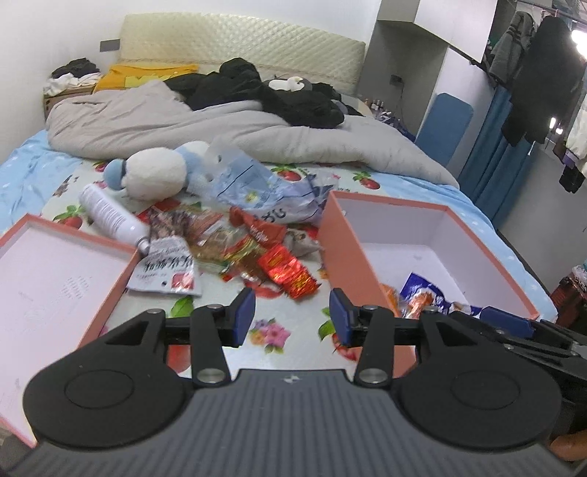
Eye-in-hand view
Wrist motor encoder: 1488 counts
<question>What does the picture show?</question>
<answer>A black gripper is held over a bed with assorted packets, a plush toy, a white cylinder and pink-sided open containers on it, with bunched-up bedding and hanging clothes behind.</answer>
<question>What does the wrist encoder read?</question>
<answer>1488 counts</answer>
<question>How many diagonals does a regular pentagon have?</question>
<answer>A regular pentagon has five diagonals.</answer>
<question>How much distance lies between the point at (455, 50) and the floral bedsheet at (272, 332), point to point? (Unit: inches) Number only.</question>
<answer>86.3</answer>
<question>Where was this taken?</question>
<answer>It looks like a bedroom, with things spread out on a bed.</answer>
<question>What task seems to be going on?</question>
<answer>It looks like the packets on the bed are being sorted or packed into the open containers.</answer>
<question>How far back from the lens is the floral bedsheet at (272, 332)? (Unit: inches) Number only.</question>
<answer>14.4</answer>
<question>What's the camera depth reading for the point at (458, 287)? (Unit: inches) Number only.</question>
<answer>20.4</answer>
